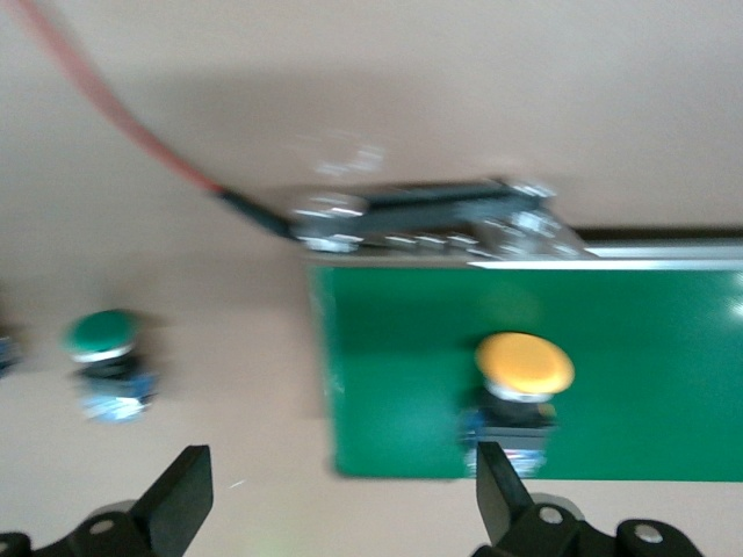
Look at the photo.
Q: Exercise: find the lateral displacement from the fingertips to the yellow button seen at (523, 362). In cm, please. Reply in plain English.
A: About 8.3 centimeters right.
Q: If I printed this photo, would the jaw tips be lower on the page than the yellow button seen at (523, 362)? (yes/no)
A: Yes.
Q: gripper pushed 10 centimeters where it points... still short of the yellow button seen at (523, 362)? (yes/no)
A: No.
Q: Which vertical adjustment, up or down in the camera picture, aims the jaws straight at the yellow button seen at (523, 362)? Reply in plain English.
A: Go up to aim at the yellow button seen at (523, 362).
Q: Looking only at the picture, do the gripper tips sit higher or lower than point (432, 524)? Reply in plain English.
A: In the picture, the gripper tips appear higher than point (432, 524).
